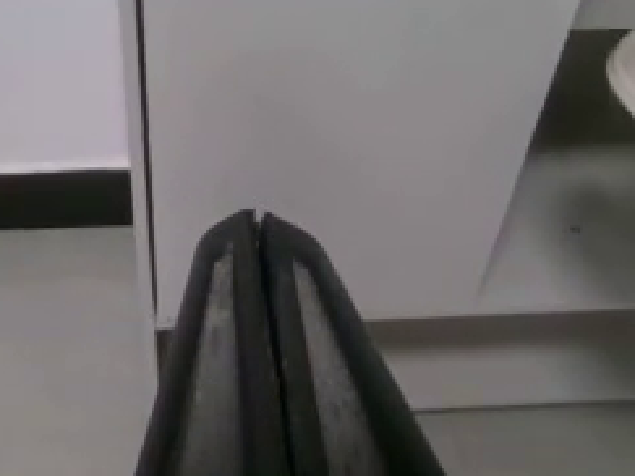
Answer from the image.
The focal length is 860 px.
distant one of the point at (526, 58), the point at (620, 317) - the point at (620, 317)
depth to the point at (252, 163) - 575 mm
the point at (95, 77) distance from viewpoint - 818 mm
